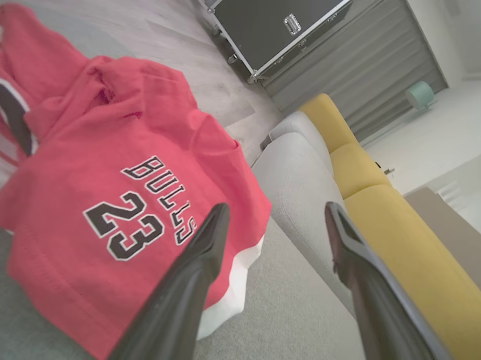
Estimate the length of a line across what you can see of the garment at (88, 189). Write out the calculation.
True span: about 16.7 cm
Endpoints: (8, 268), (190, 90)
Apparent span = sqrt((190 - 8)^2 + (268 - 90)^2) = 255 px
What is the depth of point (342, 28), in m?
3.06
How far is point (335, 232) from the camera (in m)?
0.09
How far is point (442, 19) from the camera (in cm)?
287.5
